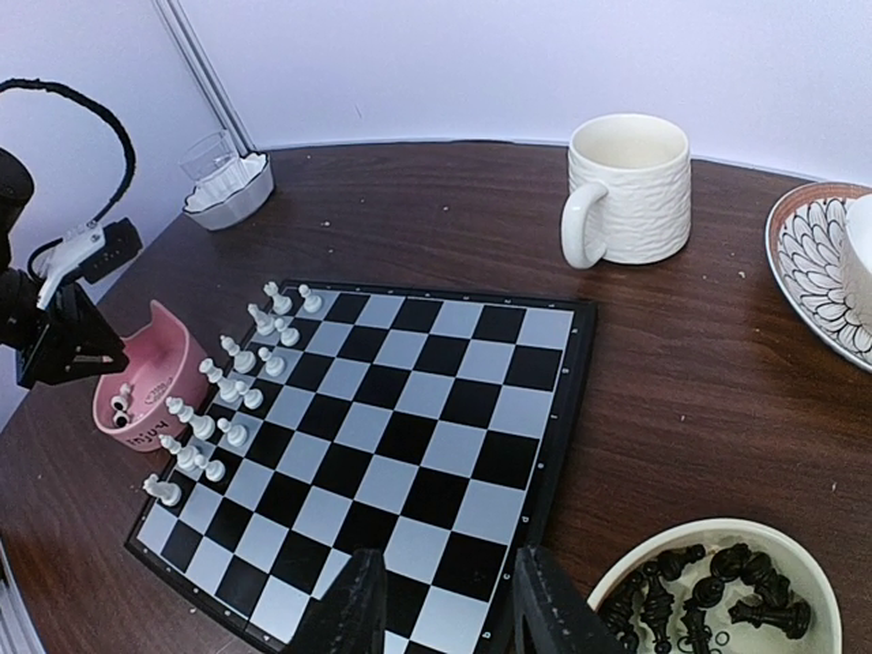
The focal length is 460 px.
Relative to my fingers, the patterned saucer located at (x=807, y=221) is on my right.
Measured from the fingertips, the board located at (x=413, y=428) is 19 cm away.
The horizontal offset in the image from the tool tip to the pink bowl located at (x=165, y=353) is 28 cm to the left.
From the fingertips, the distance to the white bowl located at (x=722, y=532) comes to 16 cm.
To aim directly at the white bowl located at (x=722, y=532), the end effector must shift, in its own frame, down.
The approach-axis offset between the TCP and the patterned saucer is 23 cm.
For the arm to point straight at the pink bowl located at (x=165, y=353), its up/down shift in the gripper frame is 11 cm down.
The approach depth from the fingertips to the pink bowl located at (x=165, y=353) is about 30 cm.
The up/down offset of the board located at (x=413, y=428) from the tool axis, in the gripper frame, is 8 cm down.
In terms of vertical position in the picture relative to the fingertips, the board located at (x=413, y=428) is further up.
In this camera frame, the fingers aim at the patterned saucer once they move up.
